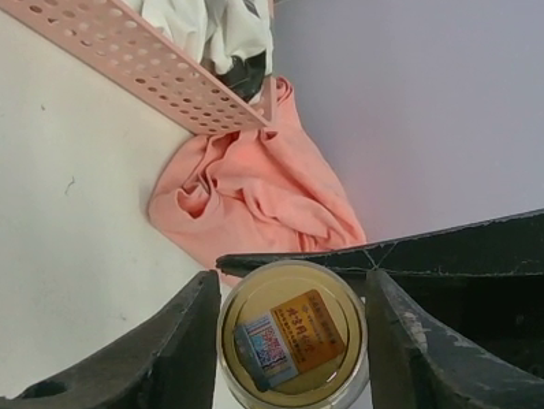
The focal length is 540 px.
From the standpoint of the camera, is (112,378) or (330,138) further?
(330,138)

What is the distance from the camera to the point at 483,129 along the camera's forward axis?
26.77 inches

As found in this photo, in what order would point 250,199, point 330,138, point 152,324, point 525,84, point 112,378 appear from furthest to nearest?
point 330,138, point 525,84, point 250,199, point 152,324, point 112,378

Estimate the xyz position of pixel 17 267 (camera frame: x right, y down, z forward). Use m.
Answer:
(-0.167, 0.041, 0.357)

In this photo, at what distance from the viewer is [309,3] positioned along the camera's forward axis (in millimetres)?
840

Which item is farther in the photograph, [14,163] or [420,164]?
[420,164]

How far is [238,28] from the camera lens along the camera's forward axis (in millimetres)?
492

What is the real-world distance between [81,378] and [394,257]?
12.1 cm

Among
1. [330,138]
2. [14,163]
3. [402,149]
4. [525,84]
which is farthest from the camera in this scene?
[330,138]

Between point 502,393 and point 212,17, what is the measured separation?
0.46 m

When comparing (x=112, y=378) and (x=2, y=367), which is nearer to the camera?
(x=112, y=378)

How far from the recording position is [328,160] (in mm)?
782

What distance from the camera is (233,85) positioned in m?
0.51

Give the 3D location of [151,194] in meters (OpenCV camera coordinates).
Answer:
(-0.108, -0.008, 0.486)

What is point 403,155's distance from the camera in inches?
28.65

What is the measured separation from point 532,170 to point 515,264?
54.8cm

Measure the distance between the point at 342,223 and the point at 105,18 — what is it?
0.39 meters

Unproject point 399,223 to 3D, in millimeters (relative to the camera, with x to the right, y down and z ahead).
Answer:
(174, 26, 716)

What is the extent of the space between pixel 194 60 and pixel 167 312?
36.0 centimetres

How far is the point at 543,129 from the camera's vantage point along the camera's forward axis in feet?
2.11

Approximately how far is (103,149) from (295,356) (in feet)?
1.15

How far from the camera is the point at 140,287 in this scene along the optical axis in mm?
449

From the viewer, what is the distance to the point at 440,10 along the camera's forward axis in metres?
0.73
